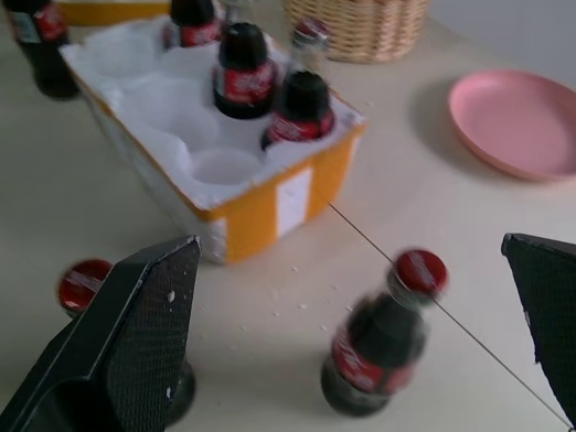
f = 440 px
Prompt: Estimate depth: the surface at [486, 130].
A. 88.7cm B. 50.5cm C. 28.7cm
Response: B

Prompt: Estimate depth: the surface at [159, 284].
A. 14.2cm B. 7.6cm
Response: B

Prompt: Estimate depth: the surface at [324, 247].
A. 40.0cm B. 22.0cm C. 12.1cm
Response: A

